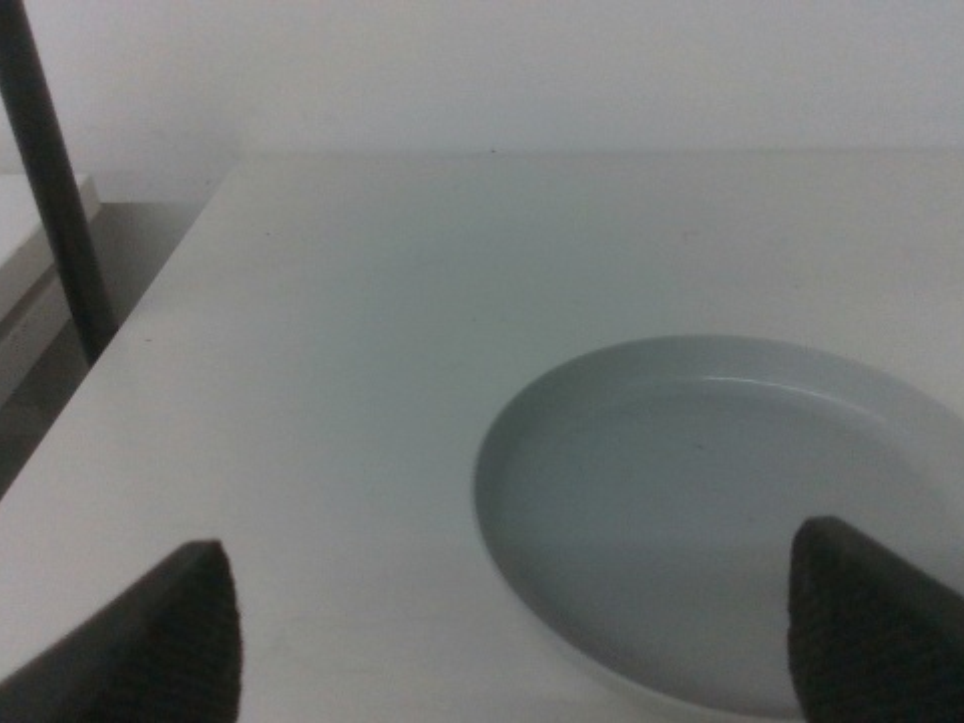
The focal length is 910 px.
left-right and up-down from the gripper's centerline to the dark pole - 20.1 centimetres left, then 0.1 centimetres up
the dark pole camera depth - 40.1 centimetres
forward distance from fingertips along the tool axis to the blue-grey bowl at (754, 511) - 17.9 centimetres
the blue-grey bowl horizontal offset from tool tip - 8.8 centimetres right
